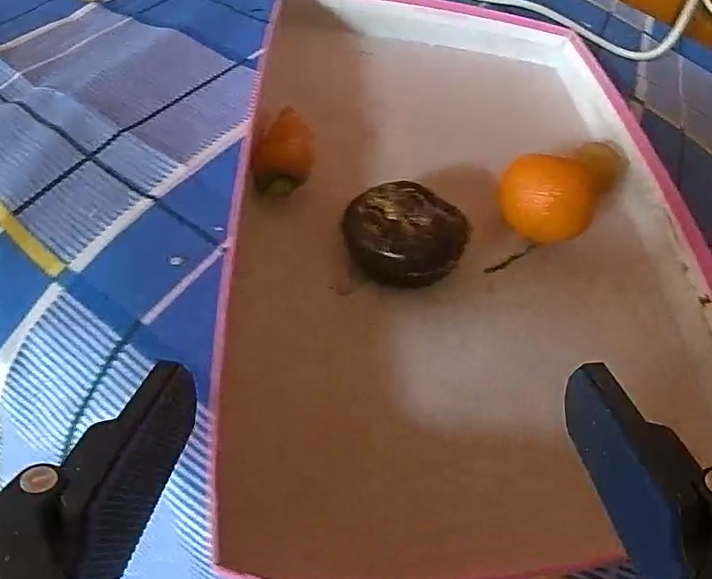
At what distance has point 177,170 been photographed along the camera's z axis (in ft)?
0.696

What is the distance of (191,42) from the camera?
0.276m

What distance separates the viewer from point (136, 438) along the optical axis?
86mm

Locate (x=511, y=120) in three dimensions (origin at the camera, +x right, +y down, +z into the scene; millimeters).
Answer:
(82, -89, 270)

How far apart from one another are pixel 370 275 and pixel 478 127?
4.56 inches

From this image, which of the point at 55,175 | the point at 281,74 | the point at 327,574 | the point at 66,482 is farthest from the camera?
the point at 281,74

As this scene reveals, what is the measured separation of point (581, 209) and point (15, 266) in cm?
21.7

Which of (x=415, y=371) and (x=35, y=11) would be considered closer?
(x=415, y=371)

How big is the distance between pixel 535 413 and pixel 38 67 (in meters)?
0.291

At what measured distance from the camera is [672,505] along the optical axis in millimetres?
67

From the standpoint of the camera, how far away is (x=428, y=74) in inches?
11.16

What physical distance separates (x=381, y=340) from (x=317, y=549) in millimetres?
73

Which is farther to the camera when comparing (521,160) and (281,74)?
(281,74)

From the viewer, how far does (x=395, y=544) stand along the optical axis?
0.144 meters

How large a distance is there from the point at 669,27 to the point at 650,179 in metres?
0.331

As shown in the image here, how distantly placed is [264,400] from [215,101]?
0.153m

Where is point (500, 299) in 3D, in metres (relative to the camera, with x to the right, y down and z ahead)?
(0.054, 0.004, 0.200)

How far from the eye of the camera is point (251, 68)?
269 millimetres

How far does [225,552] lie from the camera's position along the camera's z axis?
112mm

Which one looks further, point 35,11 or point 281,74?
point 35,11

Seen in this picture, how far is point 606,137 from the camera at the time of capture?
0.865 feet

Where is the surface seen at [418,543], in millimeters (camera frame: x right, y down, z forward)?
(17, 74, 145)

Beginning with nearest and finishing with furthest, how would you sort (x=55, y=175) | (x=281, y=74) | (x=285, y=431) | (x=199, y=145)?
(x=285, y=431) → (x=55, y=175) → (x=199, y=145) → (x=281, y=74)
